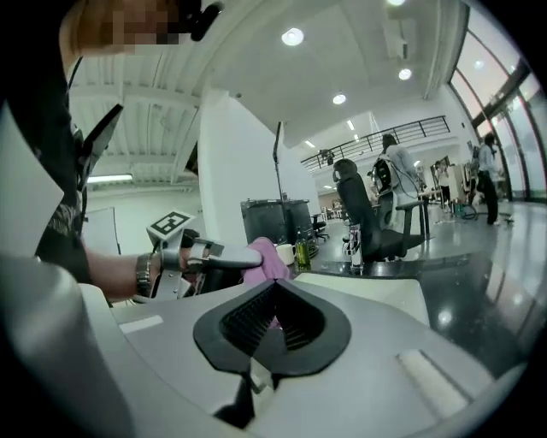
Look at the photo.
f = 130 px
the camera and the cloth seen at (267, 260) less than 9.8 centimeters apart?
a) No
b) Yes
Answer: a)
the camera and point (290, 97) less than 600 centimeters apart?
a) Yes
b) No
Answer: a)
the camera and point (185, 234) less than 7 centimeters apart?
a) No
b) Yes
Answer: a)
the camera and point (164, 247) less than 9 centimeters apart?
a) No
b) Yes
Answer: a)
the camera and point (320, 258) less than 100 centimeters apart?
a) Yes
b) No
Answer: b)
